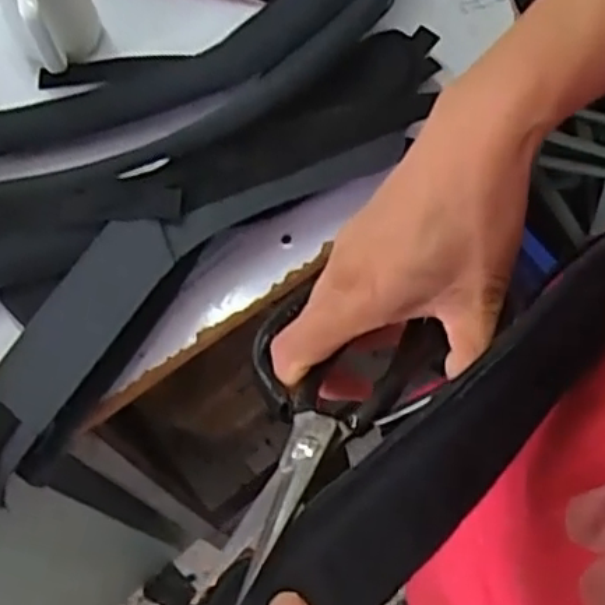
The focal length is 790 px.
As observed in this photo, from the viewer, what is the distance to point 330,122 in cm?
66.2

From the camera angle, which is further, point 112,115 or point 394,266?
point 112,115

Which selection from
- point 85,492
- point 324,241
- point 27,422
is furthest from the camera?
point 85,492

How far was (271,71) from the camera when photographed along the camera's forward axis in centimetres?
67.9

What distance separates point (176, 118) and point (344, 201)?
0.541 feet

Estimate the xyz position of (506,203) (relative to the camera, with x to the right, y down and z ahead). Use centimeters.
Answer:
(8.2, -4.0, 31.6)

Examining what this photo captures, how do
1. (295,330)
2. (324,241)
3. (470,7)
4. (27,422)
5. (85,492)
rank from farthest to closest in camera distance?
1. (85,492)
2. (470,7)
3. (324,241)
4. (27,422)
5. (295,330)

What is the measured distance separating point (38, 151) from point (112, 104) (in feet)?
0.252

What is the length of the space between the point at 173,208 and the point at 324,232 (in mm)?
128

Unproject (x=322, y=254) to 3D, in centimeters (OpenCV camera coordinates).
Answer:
(1.8, -3.9, 67.3)

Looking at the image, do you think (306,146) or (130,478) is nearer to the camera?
(306,146)

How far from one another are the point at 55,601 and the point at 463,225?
1096 millimetres

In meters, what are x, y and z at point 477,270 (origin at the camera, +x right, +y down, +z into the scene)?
(0.072, -0.013, 0.322)

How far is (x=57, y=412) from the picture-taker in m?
0.600

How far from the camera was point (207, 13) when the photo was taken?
771 millimetres

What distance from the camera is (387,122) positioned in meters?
0.675

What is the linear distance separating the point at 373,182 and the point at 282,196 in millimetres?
78

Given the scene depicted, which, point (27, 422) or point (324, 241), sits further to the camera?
point (324, 241)

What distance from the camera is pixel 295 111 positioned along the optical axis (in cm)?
66.0

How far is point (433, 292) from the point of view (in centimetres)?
32.4

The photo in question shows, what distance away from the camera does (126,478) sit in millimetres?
779

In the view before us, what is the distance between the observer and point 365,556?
1.013ft

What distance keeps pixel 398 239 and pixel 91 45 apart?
0.534 meters
